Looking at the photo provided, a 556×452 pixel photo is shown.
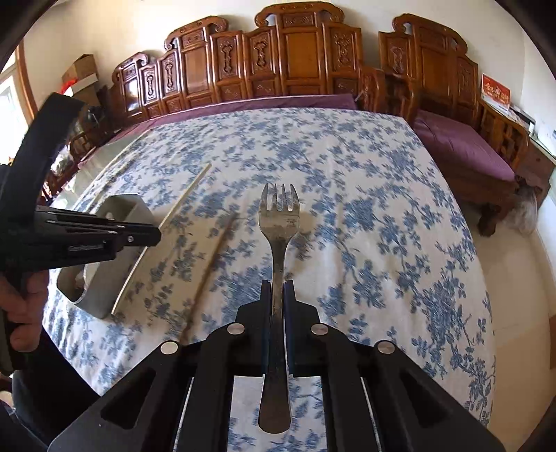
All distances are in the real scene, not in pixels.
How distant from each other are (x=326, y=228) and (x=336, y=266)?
5.8 cm

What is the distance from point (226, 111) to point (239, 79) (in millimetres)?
302

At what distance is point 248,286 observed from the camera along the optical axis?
0.789 feet

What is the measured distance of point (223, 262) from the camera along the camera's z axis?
26.4 centimetres

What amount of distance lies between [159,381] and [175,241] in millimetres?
277

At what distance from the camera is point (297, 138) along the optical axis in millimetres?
451

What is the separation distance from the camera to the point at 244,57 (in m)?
0.98

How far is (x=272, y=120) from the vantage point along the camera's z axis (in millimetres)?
544

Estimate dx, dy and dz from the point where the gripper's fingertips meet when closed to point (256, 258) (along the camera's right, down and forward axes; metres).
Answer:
(-0.026, -0.007, 0.134)

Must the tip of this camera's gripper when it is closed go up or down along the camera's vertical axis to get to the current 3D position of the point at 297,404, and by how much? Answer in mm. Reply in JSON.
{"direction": "down", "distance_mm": 122}

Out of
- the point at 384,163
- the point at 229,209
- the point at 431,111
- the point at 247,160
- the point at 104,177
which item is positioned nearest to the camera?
the point at 229,209

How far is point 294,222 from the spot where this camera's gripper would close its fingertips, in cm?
4.7

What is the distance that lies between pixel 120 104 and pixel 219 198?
1989mm

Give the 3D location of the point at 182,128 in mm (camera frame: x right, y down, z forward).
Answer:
(-324, -365, 624)

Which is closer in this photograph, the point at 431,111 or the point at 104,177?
the point at 104,177

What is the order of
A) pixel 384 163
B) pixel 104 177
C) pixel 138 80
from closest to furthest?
pixel 384 163 < pixel 104 177 < pixel 138 80

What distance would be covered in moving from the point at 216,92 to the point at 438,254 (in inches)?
58.26

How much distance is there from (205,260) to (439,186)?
1.381ft

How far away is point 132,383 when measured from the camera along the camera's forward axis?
44 millimetres

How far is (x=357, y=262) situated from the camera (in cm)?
24.2

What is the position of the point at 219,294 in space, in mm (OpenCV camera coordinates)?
(-66, 70, 236)

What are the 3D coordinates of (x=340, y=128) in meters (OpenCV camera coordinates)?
(0.161, -0.267, 0.475)

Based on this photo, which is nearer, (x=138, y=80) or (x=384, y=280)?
(x=384, y=280)

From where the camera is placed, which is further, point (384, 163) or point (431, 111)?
point (431, 111)

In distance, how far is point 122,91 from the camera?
1209 millimetres

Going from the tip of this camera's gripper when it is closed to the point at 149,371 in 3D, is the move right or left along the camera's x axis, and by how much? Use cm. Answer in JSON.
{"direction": "left", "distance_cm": 4.4}

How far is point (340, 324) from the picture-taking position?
198mm
